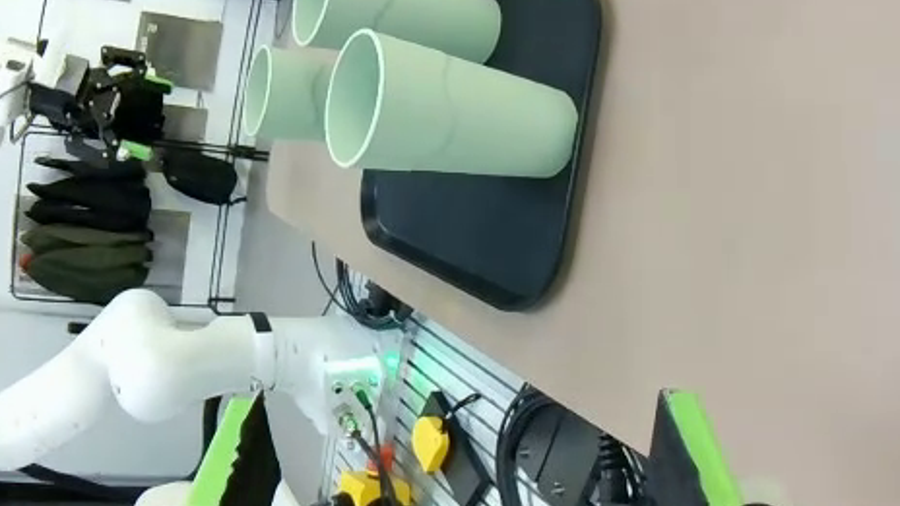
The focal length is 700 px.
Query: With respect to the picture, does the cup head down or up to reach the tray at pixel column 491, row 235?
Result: down
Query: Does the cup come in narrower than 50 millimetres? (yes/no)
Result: No.
